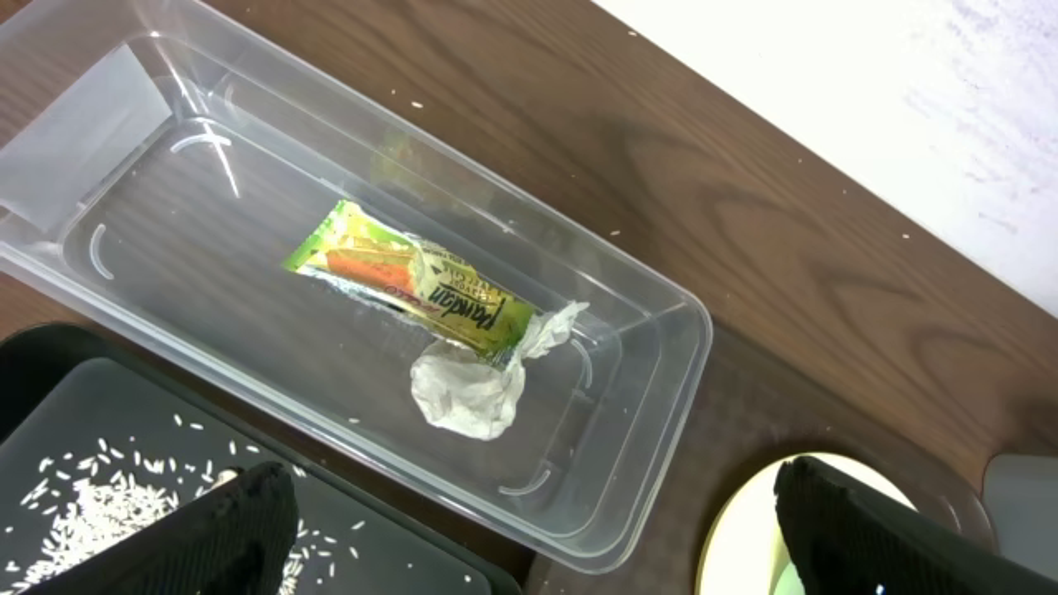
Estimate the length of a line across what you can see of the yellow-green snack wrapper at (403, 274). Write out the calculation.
Physical size ~ 13.2 cm
Edges: (314, 233), (524, 331)
Apparent size = sqrt((524 - 314)**2 + (331 - 233)**2) = 232 px
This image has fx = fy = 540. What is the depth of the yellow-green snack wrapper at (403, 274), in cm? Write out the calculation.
Distance from the camera = focal length * physical size / apparent size = 540 * 13.2 / 232 = 30.7 cm
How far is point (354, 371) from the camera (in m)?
0.302
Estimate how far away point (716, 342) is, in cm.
37.2
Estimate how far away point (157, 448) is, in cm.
26.7
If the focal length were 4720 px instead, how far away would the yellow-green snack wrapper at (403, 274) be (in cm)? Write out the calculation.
Distance from the camera = focal length * physical size / apparent size = 4720 * 13.2 / 232 = 268.6 cm
